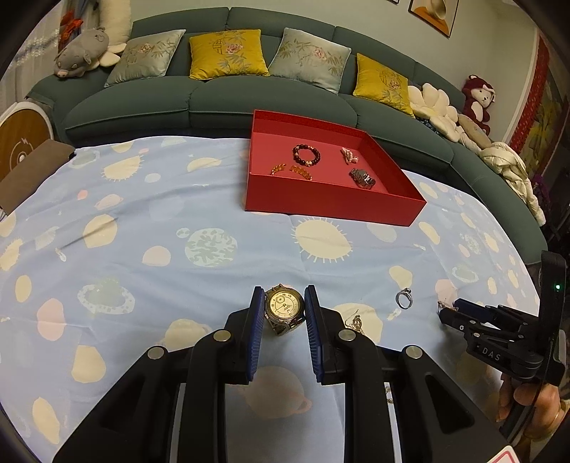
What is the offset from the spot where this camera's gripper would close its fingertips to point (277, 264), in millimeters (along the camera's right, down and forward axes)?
(-8, -11, 76)

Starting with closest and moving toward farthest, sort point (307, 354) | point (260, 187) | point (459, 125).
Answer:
point (307, 354) < point (260, 187) < point (459, 125)

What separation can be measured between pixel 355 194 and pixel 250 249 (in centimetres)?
13.1

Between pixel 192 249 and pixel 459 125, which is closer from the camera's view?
pixel 192 249

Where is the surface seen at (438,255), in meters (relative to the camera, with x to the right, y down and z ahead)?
(0.220, 0.023, 0.265)

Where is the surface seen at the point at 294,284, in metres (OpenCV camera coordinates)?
(0.007, 0.040, 0.196)

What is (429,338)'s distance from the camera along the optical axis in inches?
6.98

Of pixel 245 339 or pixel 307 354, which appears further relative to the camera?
pixel 307 354

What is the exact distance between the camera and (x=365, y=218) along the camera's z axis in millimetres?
273

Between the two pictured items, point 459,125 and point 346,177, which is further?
point 459,125

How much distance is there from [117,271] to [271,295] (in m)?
0.154

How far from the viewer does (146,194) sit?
9.06 inches

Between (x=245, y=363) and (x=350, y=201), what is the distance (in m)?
0.218

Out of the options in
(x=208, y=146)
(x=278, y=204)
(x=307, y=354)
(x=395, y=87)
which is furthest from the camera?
(x=395, y=87)

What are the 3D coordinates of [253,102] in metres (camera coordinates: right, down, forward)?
(-0.126, -0.526, 0.722)

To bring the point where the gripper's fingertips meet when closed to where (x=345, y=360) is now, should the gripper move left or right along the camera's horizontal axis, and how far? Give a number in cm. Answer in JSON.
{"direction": "right", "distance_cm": 2.1}

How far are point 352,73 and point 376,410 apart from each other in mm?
1512

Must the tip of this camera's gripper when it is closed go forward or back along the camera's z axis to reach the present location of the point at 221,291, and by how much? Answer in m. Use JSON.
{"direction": "forward", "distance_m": 0.046}

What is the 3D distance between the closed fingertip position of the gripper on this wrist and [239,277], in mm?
72

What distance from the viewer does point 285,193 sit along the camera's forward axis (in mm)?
231

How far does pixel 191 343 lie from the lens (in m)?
0.141

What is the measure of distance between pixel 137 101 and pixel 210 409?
1.019 meters

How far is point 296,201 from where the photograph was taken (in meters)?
0.241

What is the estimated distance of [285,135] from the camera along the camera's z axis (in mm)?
405

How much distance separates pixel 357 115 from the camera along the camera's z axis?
833mm

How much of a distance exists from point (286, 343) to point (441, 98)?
6.313 feet

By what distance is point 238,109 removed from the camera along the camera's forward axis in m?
0.720
